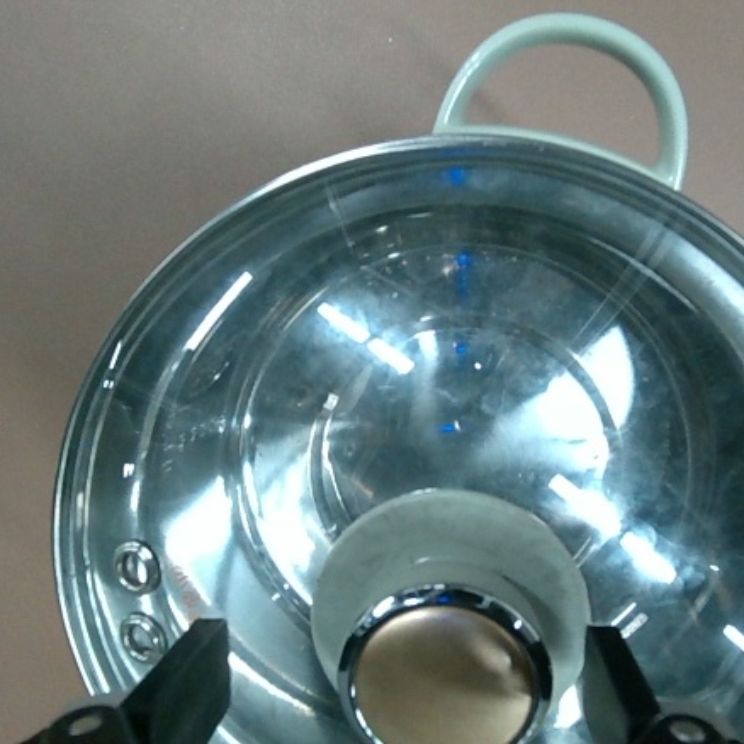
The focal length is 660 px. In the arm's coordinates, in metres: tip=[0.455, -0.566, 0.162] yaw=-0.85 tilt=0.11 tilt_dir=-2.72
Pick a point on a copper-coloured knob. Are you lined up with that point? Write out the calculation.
Copper-coloured knob: at (447, 676)
Going straight down, the gripper lands at: (407, 663)
Offset right in the image ~ 0.011 m
Offset up in the image ~ 0.011 m
Image right, in the arm's axes = (cos(yaw), sin(yaw)) = (cos(-0.85), sin(-0.85)) = (0.660, -0.751)
Image up, in the arm's axes = (-sin(yaw), cos(yaw)) = (0.751, 0.660)
Move = offset right * image right + offset up * image up = 0.011 * (0.660, -0.751) + 0.011 * (0.751, 0.660) = (0.016, -0.001) m
Target = tip + move = (0.455, -0.566) + (0.016, -0.001) = (0.471, -0.567) m
Length of the move = sqrt(0.016**2 + (-0.001)**2) = 0.016 m
Lined up (within 0.02 m)? 0.016 < 0.02, so yes
